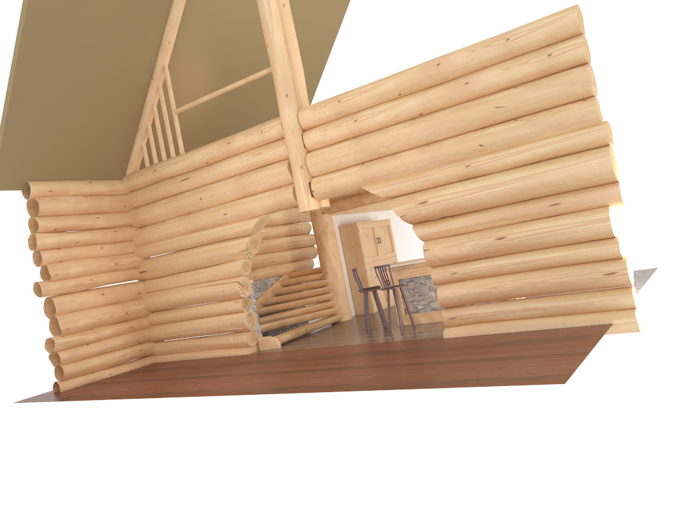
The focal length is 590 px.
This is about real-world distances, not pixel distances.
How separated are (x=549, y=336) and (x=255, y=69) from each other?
35.4ft

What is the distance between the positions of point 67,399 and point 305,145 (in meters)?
6.48

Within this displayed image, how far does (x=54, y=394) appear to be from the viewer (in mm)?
11997

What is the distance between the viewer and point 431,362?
8.09 metres

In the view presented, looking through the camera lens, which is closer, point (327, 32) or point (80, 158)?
point (80, 158)

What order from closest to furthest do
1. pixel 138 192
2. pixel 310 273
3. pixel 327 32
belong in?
pixel 138 192 < pixel 310 273 < pixel 327 32

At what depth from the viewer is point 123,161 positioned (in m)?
13.8

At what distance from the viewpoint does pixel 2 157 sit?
453 inches

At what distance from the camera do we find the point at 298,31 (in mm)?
16062

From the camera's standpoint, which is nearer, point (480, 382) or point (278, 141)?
point (480, 382)

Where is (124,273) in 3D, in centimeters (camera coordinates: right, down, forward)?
(-505, 40, 1376)

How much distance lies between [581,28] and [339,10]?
1001cm

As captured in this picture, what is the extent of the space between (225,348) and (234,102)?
6.66m

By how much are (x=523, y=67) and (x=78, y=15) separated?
27.0 ft

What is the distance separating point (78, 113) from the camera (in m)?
12.3

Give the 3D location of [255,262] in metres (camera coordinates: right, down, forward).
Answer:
(-2.12, 0.14, 14.64)

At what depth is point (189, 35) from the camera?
13.4 m

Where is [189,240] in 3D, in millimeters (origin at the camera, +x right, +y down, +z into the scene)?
(-3356, -345, 13023)

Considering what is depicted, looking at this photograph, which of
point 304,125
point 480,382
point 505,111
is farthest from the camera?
point 304,125

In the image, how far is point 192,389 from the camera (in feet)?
31.4

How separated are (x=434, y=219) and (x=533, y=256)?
5.90 feet

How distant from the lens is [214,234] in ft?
41.2

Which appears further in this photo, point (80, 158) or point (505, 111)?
point (80, 158)
